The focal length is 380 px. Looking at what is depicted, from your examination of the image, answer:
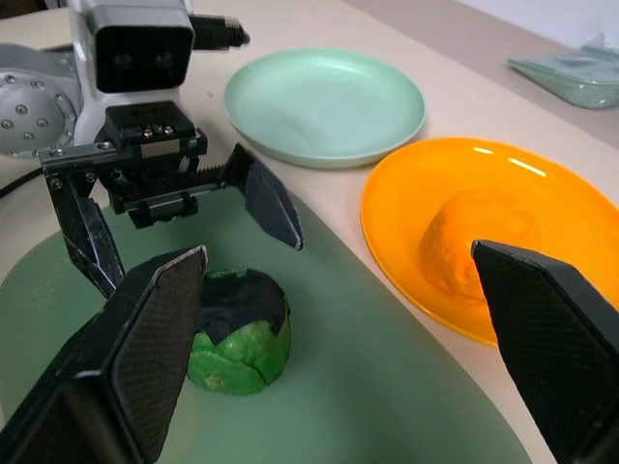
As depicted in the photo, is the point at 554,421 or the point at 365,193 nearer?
the point at 554,421

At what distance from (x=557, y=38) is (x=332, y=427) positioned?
2.012 feet

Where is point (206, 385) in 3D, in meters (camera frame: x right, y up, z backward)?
(-0.046, -0.072, -0.178)

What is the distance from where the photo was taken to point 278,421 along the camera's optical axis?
19.6 cm

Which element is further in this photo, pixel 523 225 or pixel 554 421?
pixel 523 225

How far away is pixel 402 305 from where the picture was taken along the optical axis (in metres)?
0.245

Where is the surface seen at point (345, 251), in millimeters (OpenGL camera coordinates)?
(29, -14, -272)

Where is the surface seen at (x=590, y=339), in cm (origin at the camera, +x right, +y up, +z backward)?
(4.6, -1.7, -6.1)

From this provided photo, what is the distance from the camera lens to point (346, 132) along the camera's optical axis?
1.210 ft

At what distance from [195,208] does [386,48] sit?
410 millimetres

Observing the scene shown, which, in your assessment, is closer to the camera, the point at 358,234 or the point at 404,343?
the point at 404,343

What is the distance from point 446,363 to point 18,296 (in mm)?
262

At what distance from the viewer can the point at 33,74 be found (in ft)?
0.676

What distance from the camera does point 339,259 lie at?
0.875ft

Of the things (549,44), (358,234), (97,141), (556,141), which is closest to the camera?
(97,141)

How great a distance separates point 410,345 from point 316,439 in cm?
7.7

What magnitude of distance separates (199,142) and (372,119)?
9.29 inches

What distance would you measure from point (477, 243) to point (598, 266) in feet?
0.741

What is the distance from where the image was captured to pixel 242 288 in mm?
182

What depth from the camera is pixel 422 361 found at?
0.222m

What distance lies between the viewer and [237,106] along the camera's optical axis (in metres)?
0.382

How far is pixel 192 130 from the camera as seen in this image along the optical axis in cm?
18.8

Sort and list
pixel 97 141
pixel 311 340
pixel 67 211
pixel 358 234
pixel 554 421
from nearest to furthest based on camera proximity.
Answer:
pixel 554 421 < pixel 67 211 < pixel 97 141 < pixel 311 340 < pixel 358 234
